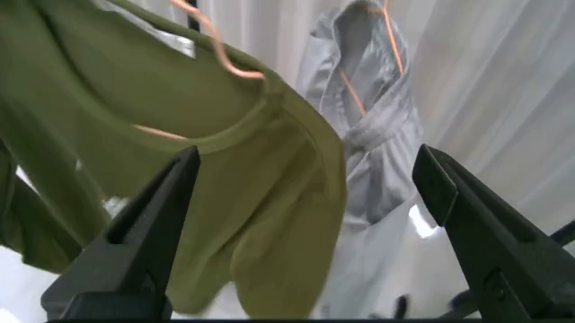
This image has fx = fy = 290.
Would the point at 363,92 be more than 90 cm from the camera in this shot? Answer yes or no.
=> No
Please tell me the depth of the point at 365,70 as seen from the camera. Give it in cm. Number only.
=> 44.1
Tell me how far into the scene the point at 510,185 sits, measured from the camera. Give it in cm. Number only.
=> 107.6
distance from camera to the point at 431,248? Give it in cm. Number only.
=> 132.3
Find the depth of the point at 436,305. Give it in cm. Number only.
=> 114.2
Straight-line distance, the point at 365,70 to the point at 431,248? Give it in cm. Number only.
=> 117.5
